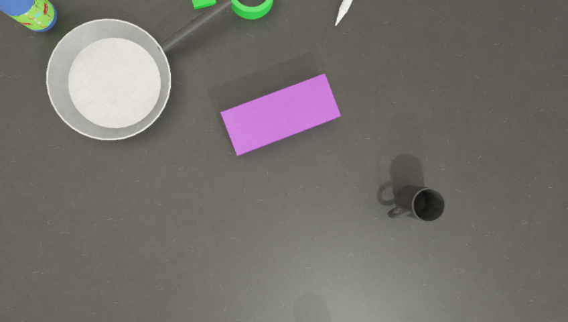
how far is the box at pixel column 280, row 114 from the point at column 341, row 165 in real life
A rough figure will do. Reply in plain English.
About 0.19 m apart.

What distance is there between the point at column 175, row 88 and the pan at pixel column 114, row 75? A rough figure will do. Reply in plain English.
Around 0.12 m.

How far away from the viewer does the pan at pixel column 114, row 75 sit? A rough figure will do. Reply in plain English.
Maybe 0.99 m.

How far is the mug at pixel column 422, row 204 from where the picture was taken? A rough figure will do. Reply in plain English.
1.05 m or so.

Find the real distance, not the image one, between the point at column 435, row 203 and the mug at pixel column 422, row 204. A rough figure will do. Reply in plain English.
They're about 0.05 m apart.

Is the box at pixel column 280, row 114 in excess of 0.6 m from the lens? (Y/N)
Y

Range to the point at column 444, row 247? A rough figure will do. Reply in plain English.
Around 1.06 m.

